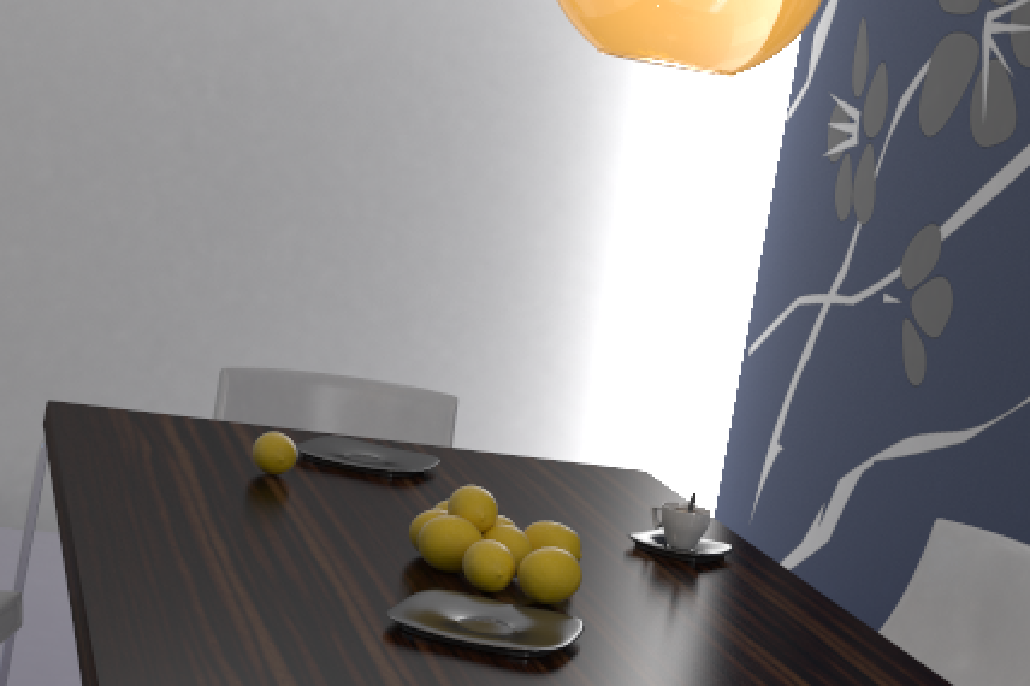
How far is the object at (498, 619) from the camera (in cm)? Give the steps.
Endpoints: (394, 604), (574, 643)
Actual span ≈ 23.2 cm
Span in the image = √((574 - 394)² + (643 - 604)²) = 184 px
Focal length ≈ 2130 px
Depth = focal length · actual span / span in the image = 2130 · 23.2 / 184 = 268.6 cm
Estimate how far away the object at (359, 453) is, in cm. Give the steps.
Endpoints: (295, 445), (436, 468)
Actual span ≈ 24.8 cm
Span in the image = √((436 - 295)² + (468 - 445)²) = 143 px
Depth = focal length · actual span / span in the image = 2130 · 24.8 / 143 = 369.4 cm
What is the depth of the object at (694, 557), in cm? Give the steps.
Endpoints: (630, 533), (731, 549)
Actual span ≈ 16.6 cm
Span in the image = √((731 - 630)² + (549 - 533)²) = 102 px
Depth = focal length · actual span / span in the image = 2130 · 16.6 / 102 = 346.6 cm
